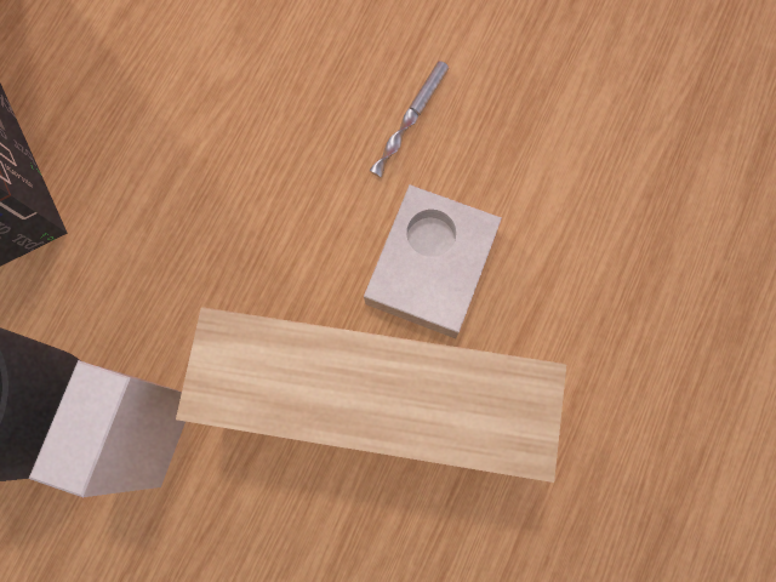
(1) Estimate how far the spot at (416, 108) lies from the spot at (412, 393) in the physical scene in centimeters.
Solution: 16.8 centimetres
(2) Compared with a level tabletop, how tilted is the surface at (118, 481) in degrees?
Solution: 90 degrees
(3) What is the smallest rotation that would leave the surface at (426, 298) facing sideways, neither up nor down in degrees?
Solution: 90 degrees
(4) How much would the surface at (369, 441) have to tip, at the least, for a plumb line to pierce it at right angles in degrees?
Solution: 0 degrees
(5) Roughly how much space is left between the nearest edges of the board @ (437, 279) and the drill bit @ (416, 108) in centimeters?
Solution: 1.7 centimetres
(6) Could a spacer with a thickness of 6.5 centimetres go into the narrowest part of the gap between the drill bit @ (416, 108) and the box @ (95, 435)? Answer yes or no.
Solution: Yes
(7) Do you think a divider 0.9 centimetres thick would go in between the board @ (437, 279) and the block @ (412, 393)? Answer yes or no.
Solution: Yes
